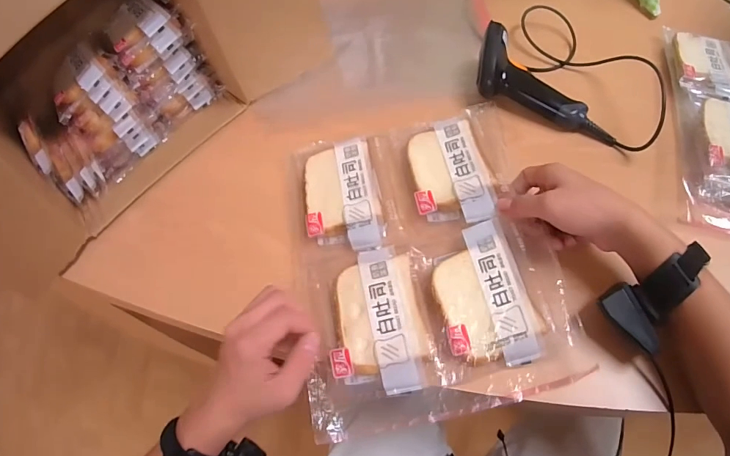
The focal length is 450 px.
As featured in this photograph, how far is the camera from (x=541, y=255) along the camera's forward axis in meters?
0.39

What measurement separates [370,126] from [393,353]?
10.92 inches

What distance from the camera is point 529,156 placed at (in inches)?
18.54

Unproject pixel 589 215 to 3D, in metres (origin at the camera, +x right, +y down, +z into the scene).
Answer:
(0.178, -0.009, 0.328)

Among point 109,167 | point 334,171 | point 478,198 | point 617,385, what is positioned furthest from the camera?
point 109,167

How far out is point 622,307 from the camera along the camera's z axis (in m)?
0.33

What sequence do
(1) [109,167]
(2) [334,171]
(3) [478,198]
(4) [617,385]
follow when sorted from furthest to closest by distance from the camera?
(1) [109,167], (2) [334,171], (3) [478,198], (4) [617,385]

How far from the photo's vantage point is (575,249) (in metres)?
0.38

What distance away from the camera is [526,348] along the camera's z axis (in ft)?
1.16

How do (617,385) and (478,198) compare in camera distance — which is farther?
(478,198)

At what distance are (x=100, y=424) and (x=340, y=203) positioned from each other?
1.19 m

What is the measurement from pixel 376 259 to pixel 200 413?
0.21 meters

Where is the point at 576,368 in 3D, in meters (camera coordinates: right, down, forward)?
(0.183, 0.124, 0.350)

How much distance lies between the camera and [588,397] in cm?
33.9

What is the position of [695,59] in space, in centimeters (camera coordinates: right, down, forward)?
(42.8, -21.7, 44.1)

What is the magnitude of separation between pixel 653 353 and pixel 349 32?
1.866 feet

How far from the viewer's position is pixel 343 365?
1.254 ft

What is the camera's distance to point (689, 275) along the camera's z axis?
0.28m

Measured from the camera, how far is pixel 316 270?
44.8 centimetres

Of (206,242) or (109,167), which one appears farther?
(109,167)

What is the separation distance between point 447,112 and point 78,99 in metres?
0.46

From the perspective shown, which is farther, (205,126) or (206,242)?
(205,126)

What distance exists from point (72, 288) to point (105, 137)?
3.502 feet
